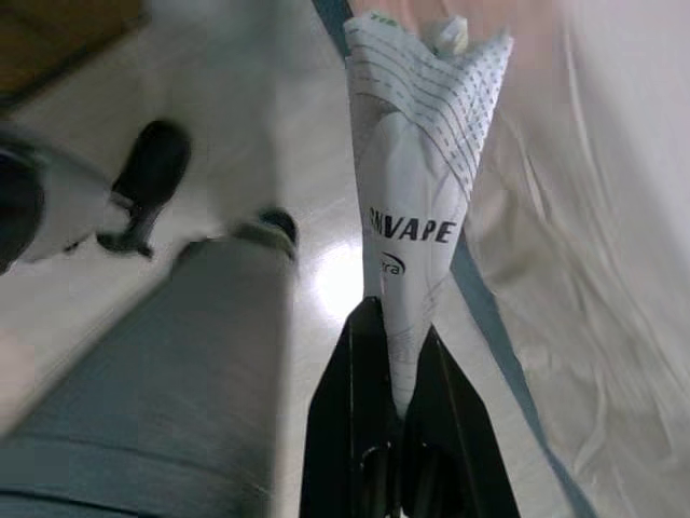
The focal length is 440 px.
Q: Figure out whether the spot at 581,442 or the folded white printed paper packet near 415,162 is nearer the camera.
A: the folded white printed paper packet near 415,162
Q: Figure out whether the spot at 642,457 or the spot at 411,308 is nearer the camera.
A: the spot at 411,308
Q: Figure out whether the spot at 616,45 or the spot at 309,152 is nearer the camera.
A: the spot at 616,45
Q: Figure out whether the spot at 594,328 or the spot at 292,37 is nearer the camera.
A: the spot at 594,328
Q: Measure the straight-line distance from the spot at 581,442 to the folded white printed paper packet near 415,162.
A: 47.3 centimeters
